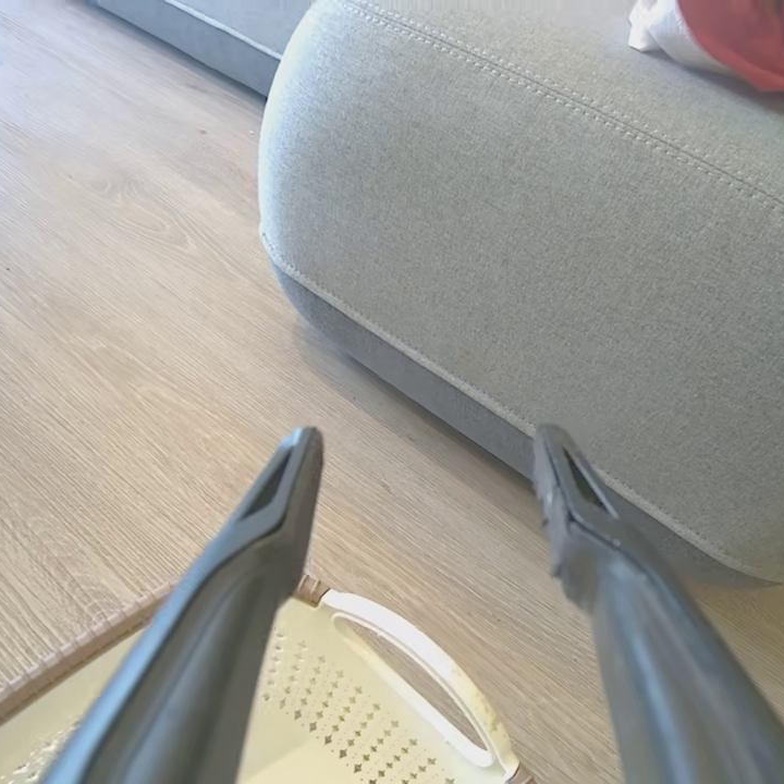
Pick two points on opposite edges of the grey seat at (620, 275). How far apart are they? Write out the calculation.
Actual size: about 32.4 cm
Opposite edges: (509, 464), (735, 84)
Size in the image = sqrt((735 - 509)^2 + (464 - 84)^2) = 442 px
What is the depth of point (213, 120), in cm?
88.9
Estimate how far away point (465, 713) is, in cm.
24.2
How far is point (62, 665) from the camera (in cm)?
20.9
